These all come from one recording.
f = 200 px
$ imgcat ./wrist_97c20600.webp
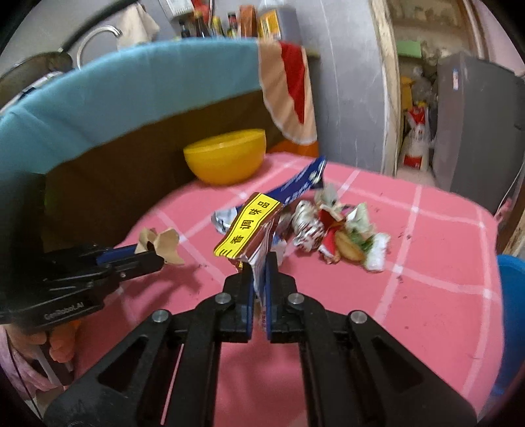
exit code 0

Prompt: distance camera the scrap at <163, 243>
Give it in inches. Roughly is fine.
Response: 6

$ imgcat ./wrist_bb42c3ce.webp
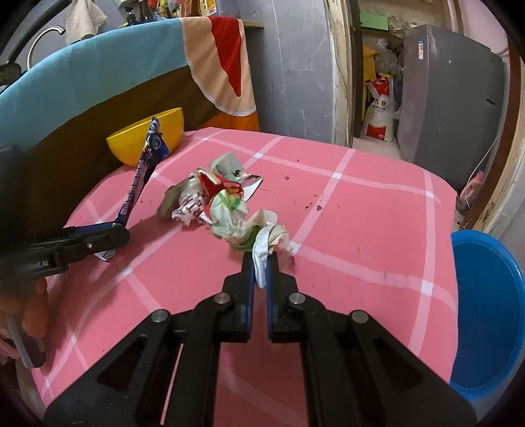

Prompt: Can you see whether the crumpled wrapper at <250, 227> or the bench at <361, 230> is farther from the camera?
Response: bench

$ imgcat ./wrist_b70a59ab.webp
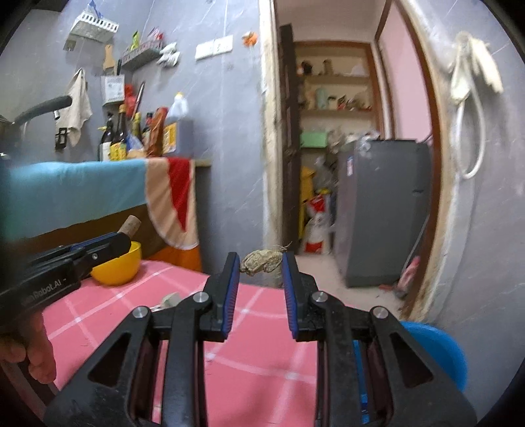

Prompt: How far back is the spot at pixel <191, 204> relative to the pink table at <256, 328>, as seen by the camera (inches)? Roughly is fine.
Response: 14

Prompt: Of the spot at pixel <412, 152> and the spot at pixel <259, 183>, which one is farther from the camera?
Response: spot at pixel <412, 152>

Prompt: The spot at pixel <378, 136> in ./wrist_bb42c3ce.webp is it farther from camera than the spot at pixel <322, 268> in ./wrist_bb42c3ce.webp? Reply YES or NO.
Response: YES

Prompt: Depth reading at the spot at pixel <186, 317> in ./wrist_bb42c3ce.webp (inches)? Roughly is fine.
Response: 3

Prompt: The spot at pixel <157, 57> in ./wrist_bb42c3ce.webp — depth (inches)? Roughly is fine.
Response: 10

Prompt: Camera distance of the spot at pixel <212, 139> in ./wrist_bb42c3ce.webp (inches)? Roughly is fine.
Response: 12

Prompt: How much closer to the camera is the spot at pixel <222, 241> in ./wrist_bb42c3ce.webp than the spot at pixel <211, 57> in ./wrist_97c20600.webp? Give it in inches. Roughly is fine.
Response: 3

